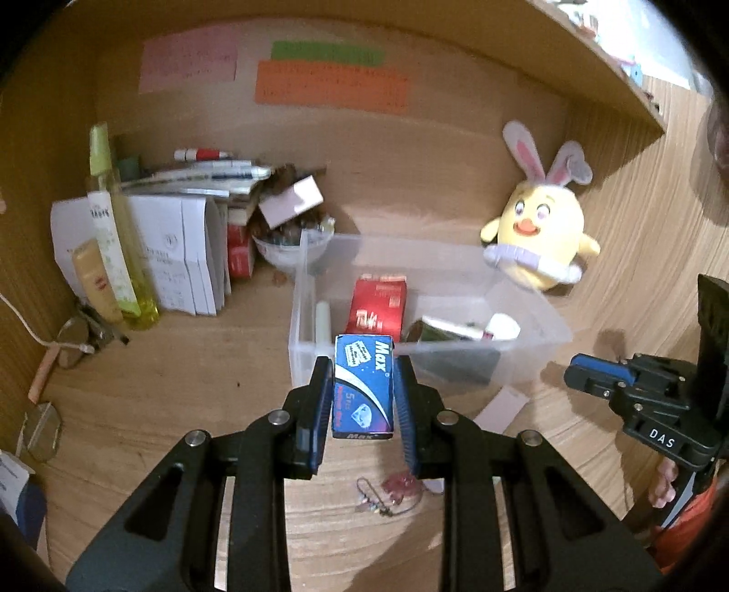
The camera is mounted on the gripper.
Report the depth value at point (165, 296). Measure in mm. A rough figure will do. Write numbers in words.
two hundred fifty-seven millimetres
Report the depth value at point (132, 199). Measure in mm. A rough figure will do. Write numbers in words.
one hundred eighty-four millimetres
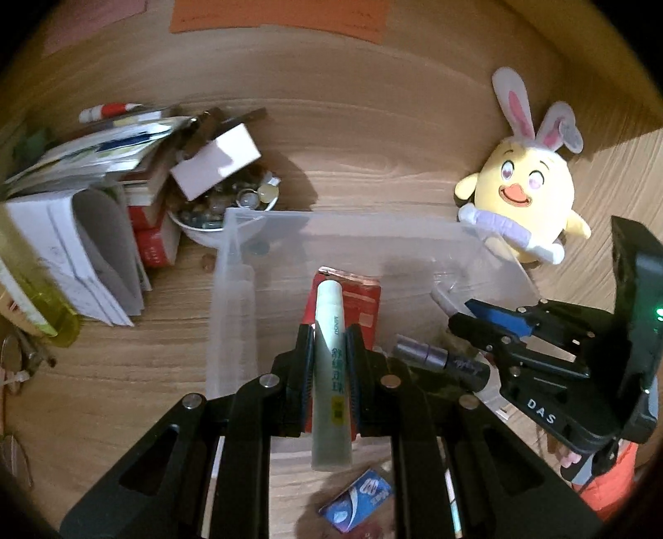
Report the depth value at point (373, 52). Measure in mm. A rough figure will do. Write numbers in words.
one hundred ninety-one millimetres
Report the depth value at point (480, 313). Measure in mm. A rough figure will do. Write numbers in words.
one hundred sixty-five millimetres
